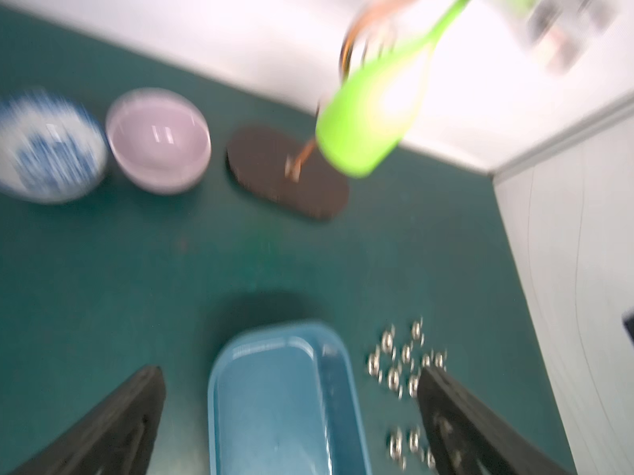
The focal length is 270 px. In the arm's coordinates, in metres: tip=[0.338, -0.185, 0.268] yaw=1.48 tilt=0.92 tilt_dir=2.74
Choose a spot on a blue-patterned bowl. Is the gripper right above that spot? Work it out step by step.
Blue-patterned bowl: at (37, 143)
Spot straight below the gripper: (211, 359)
Offset right in the image: about -0.222 m
Offset up in the image: about 0.217 m
Image right, in the arm's axes = (cos(yaw), sin(yaw)) = (cos(1.48), sin(1.48)) = (0.091, 0.996)
Image up, in the arm's axes = (-sin(yaw), cos(yaw)) = (-0.996, 0.091)
Move = offset right * image right + offset up * image up = -0.222 * (0.091, 0.996) + 0.217 * (-0.996, 0.091) = (-0.236, -0.201) m
Goal = tip + move = (0.338, -0.185) + (-0.236, -0.201) = (0.102, -0.386) m
Length of the move = sqrt((-0.236)^2 + (-0.201)^2) = 0.310 m
Lined up (within 0.02 m)? 0.310 >= 0.02, so no
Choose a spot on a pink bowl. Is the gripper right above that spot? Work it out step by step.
Pink bowl: at (156, 128)
Spot straight below the gripper: (211, 359)
Offset right in the image: about -0.103 m
Offset up in the image: about 0.262 m
Image right, in the arm's axes = (cos(yaw), sin(yaw)) = (cos(1.48), sin(1.48)) = (0.091, 0.996)
Image up, in the arm's axes = (-sin(yaw), cos(yaw)) = (-0.996, 0.091)
Move = offset right * image right + offset up * image up = -0.103 * (0.091, 0.996) + 0.262 * (-0.996, 0.091) = (-0.270, -0.079) m
Goal = tip + move = (0.338, -0.185) + (-0.270, -0.079) = (0.068, -0.264) m
Length of the move = sqrt((-0.270)^2 + (-0.079)^2) = 0.281 m
Lined up (within 0.02 m)? 0.281 >= 0.02, so no
